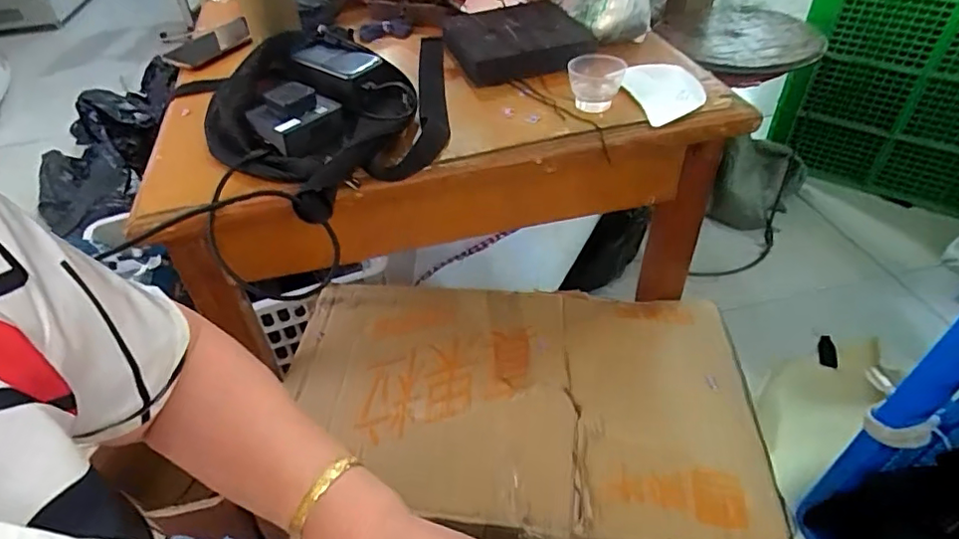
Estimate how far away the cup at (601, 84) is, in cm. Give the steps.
Edge pixels: (597, 53), (597, 114)
Real size ≈ 6.3 cm
Size in the image = 114 - 53 = 61 px
Focal length ≈ 560 px
Depth = focal length * real size / size in the image = 560 * 6.3 / 61 = 57.8 cm
